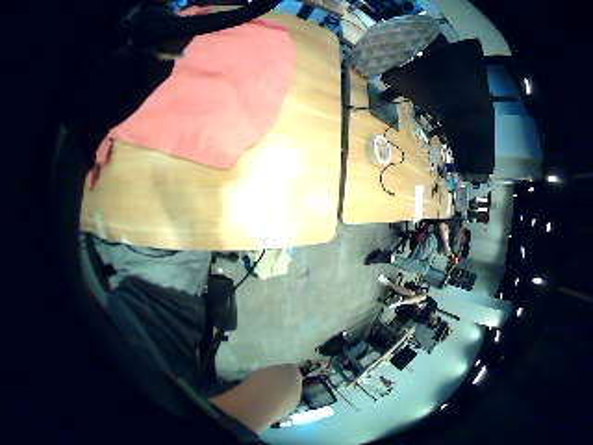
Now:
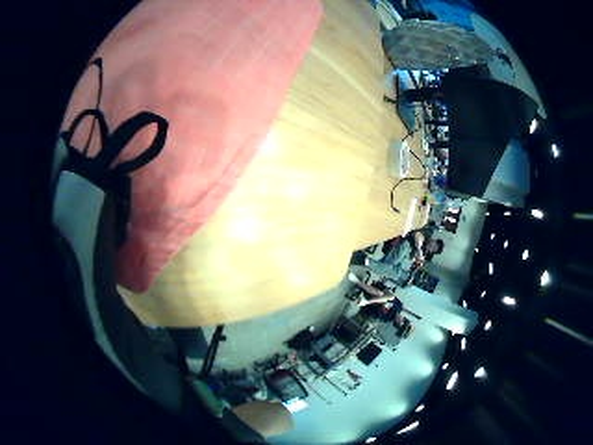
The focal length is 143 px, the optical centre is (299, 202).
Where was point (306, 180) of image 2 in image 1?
[290, 167]
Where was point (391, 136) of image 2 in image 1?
[368, 134]
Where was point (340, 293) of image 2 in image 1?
[371, 298]
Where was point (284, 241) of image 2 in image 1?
[283, 197]
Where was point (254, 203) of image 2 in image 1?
[267, 177]
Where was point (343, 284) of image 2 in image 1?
[374, 287]
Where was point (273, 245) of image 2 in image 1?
[277, 198]
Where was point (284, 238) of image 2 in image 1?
[282, 195]
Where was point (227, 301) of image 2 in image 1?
[254, 228]
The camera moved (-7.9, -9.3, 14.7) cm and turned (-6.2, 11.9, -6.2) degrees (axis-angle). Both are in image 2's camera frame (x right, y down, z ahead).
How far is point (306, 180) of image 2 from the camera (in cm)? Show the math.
Match in image 1: (290, 167)
Lens distortion: small
Corrected for the turn = (290, 167) rotated by (6.2, -11.9, 6.2) degrees = (264, 146)
Parallax in x = 264 - 306 = -42 px
Pixels from centre = 264 - 299 = -35 px
Depth = (focal length * move right - pixels from centre * move ahead) / parallax = (143 * (-7.9) - (-35) * 14.7) / (-42) = (-1129.7 - (-514.5)) / (-42) = -615.2 / (-42) = 14.6 cm
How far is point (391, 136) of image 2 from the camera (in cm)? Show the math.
Match in image 1: (368, 134)
Lens distortion: too large to triangulate
Estimated depth: about 34.1 cm
